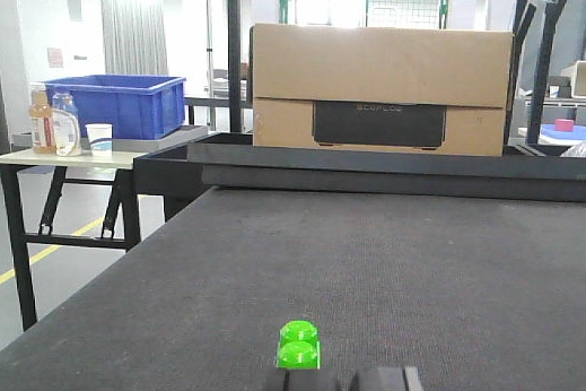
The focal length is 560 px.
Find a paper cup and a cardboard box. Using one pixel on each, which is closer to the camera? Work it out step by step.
Paper cup: at (97, 132), depth ~ 140.9 cm
Cardboard box: at (356, 89), depth ~ 100.2 cm
Compare the depths: 100.2 < 140.9
Answer: cardboard box
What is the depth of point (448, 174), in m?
1.082
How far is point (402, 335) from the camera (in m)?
0.508
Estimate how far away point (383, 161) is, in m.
1.065
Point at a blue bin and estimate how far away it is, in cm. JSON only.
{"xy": [142, 106], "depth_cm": 147.9}
